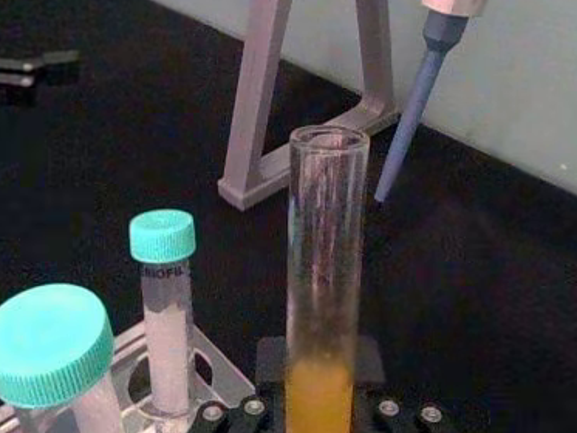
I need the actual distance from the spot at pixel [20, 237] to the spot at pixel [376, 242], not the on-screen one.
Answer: 218 mm
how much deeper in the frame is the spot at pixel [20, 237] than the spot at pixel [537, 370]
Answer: 67 mm
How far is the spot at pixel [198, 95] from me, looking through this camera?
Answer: 511 mm
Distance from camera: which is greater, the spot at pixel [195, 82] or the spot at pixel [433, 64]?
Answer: the spot at pixel [195, 82]
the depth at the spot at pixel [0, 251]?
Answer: 364 mm
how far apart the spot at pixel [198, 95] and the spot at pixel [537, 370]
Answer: 337 mm
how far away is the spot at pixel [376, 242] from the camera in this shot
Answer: 377 mm
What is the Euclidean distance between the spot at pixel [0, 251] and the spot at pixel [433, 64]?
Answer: 271 mm
